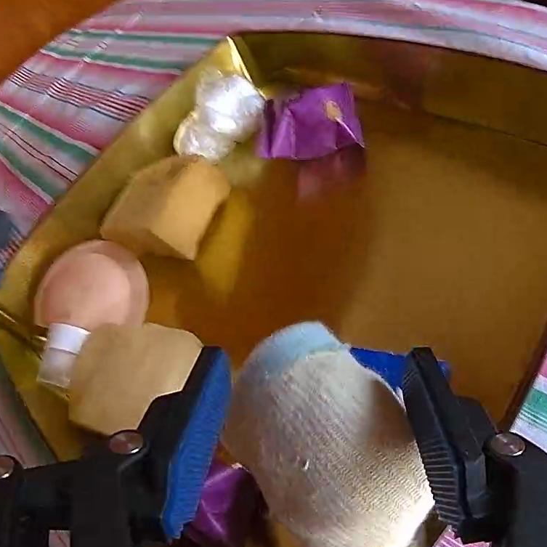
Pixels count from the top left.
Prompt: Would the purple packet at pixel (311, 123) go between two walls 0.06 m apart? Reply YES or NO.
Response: YES

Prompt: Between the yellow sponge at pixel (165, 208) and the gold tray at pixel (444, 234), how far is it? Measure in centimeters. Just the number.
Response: 15.0

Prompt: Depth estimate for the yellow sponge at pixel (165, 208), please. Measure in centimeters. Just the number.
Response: 23.8

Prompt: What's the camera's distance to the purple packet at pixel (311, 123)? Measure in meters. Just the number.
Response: 0.248

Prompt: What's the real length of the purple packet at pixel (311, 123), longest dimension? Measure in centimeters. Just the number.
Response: 5.8

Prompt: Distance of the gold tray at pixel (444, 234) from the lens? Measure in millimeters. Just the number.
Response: 221

